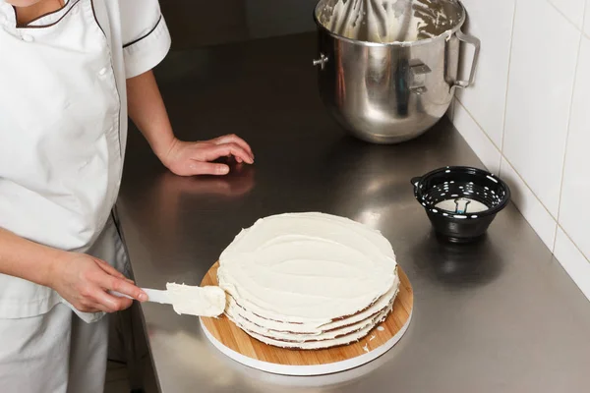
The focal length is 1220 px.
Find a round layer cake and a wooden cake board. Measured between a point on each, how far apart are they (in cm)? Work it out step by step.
Round layer cake: pixel (308, 279), depth ≈ 167.7 cm
Wooden cake board: pixel (310, 357), depth ≈ 164.4 cm
Offset in the image plane ≈ 10.2 cm
Depth offset = 167.7 − 164.4 = 3.3 cm
Straight-line distance = √(offset in the image plane² + depth offset²) = √(10.2² + 3.3²) = 10.7 cm
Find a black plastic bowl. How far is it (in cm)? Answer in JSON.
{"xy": [457, 192], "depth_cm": 192.8}
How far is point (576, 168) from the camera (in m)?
1.719
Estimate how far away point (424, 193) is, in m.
1.895
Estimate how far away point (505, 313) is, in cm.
172.7
